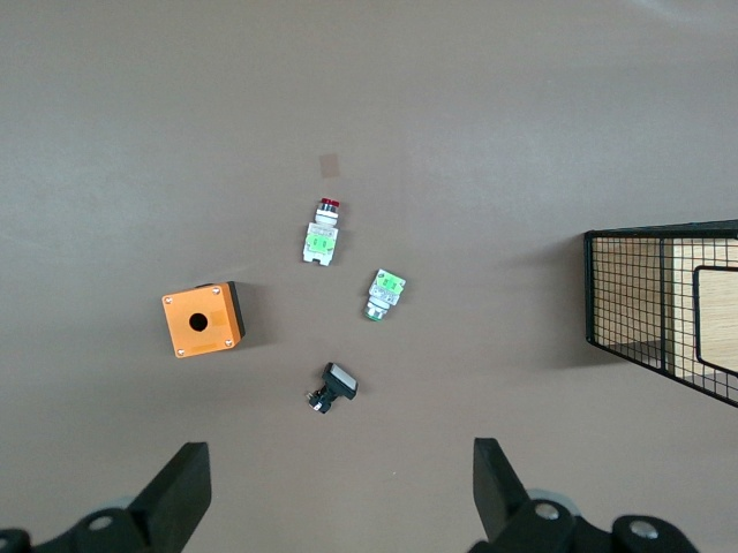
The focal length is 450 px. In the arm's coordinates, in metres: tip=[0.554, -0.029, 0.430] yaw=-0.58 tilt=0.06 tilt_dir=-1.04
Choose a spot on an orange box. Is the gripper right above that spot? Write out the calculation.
Orange box: at (203, 313)
Spot straight below the gripper: (348, 291)
Offset right in the image ≈ -0.171 m
Offset up in the image ≈ -0.014 m
Image right, in the arm's axes = (cos(yaw), sin(yaw)) = (cos(-0.58), sin(-0.58)) = (0.836, -0.548)
Image up, in the arm's axes = (-sin(yaw), cos(yaw)) = (0.548, 0.836)
Move = offset right · image right + offset up · image up = -0.171 · (0.836, -0.548) + (-0.014) · (0.548, 0.836) = (-0.151, 0.082) m
New position = tip + move = (0.554, -0.029) + (-0.151, 0.082) = (0.403, 0.053) m
Length of the move = √((-0.151)² + 0.082²) = 0.172 m
Lined up (within 0.02 m)? 0.172 ≥ 0.02, so no
